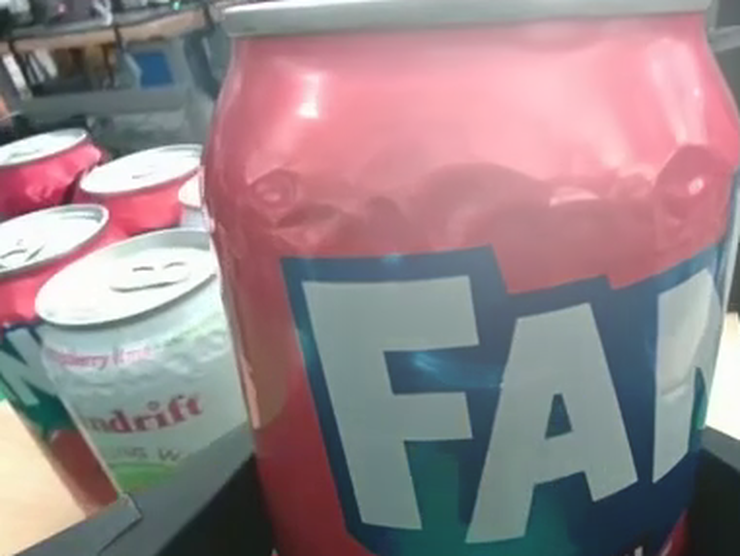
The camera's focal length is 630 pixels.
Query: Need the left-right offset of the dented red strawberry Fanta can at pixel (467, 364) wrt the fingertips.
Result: Left 0.006 m
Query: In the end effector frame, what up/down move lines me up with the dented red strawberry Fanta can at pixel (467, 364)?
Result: Up 0.033 m
